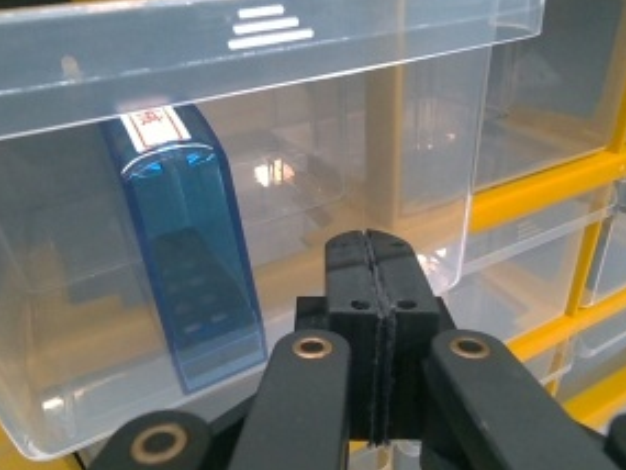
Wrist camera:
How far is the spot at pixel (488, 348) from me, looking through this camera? 0.075 metres.
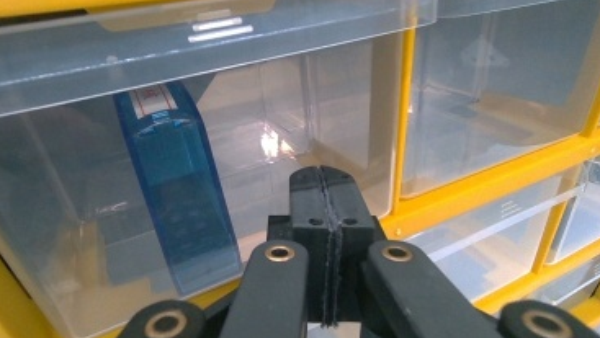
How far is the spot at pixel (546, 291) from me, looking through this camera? 0.241 metres.
